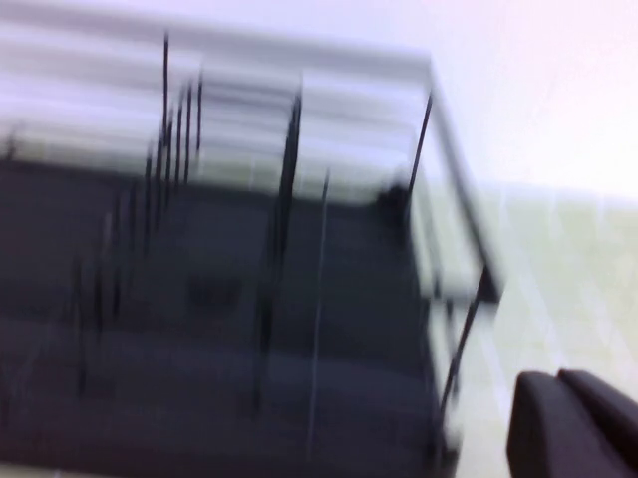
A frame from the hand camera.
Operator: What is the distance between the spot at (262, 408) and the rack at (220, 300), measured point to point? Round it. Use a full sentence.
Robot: The distance from the spot at (262, 408) to the rack at (220, 300) is 11 cm.
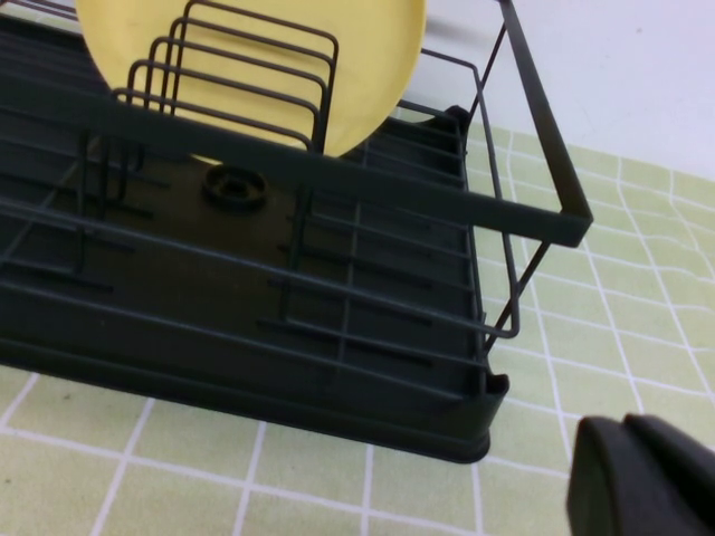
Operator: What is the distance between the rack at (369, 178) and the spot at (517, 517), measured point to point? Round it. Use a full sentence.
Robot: The distance from the rack at (369, 178) to the spot at (517, 517) is 19 cm.
